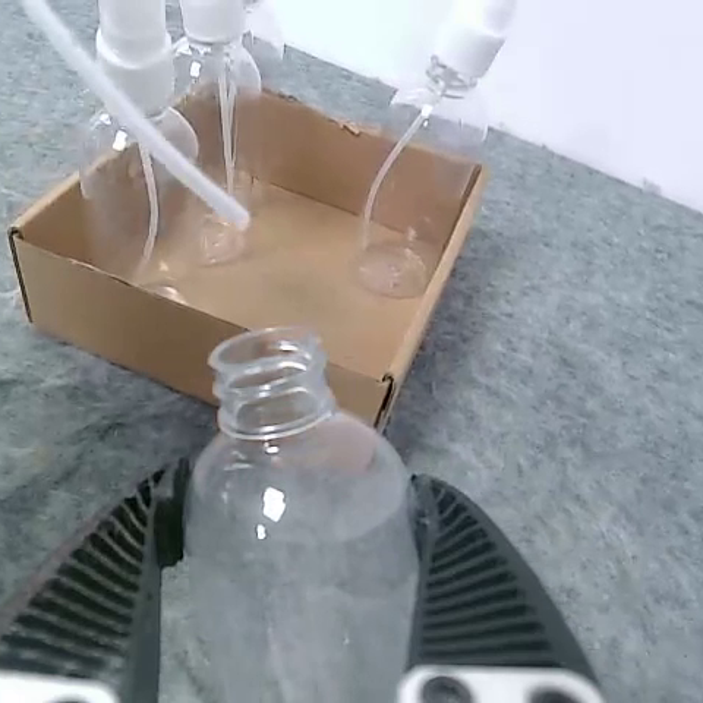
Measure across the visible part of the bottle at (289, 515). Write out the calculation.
Actual size ≈ 4.0 cm
Edges: (186, 515), (409, 515)
Size in pixels = 409 − 186 = 223 px
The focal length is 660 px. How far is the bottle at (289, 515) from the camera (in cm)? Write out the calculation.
Distance from the camera = focal length × actual size / size in pixels = 660 × 4.0 / 223 = 11.8 cm
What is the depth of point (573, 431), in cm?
27.9
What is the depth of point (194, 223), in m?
0.325
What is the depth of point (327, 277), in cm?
32.2
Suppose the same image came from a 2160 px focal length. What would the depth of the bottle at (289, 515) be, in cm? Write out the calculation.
Distance from the camera = focal length × actual size / size in pixels = 2160 × 4.0 / 223 = 38.7 cm
